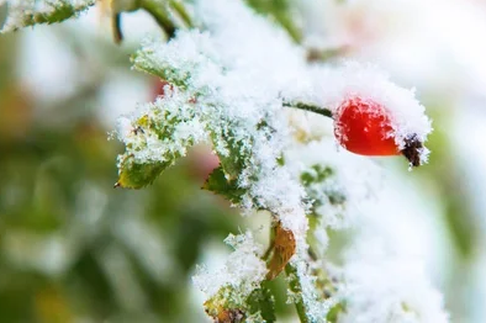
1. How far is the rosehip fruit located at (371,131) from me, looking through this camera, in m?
0.220 m
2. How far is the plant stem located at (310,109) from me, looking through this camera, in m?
0.229 m
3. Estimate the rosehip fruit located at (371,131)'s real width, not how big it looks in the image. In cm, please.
1.0 cm
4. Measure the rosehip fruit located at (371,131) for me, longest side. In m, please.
0.018 m
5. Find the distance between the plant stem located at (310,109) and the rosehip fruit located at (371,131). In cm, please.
1.5 cm
